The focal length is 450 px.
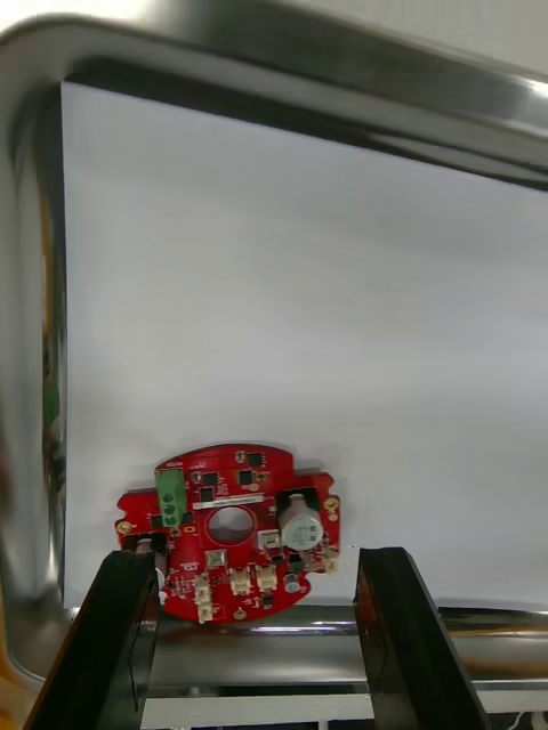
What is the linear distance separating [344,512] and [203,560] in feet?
0.210

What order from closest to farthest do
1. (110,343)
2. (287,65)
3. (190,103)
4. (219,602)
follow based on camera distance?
(287,65), (190,103), (110,343), (219,602)

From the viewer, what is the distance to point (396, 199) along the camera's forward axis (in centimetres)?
13.4

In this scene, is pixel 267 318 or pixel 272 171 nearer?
pixel 272 171

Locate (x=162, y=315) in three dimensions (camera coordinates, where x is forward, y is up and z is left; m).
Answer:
(0.144, 0.012, 0.032)

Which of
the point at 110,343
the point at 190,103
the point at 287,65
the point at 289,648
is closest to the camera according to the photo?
the point at 287,65

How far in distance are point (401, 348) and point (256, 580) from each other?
117 millimetres

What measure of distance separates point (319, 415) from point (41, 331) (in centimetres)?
10.0

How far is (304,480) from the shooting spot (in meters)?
0.180

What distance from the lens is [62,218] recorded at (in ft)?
0.409

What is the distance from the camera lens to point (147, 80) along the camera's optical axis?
0.105 meters

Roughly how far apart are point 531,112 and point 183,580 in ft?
0.656

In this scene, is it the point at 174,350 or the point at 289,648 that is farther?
the point at 289,648

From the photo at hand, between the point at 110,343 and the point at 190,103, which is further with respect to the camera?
the point at 110,343

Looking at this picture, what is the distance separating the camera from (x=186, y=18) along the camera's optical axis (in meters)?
0.086

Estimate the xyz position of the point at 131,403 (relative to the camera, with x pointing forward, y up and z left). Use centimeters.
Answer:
(15.8, -1.7, 4.6)

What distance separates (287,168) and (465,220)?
0.194ft

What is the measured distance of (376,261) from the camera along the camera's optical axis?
0.143 meters

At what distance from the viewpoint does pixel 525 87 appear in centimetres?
10.0

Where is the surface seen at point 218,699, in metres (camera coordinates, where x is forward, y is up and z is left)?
(0.204, -0.160, 0.020)

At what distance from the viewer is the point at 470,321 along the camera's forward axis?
0.517ft

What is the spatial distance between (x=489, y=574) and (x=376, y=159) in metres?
0.219

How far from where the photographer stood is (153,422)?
16.3cm
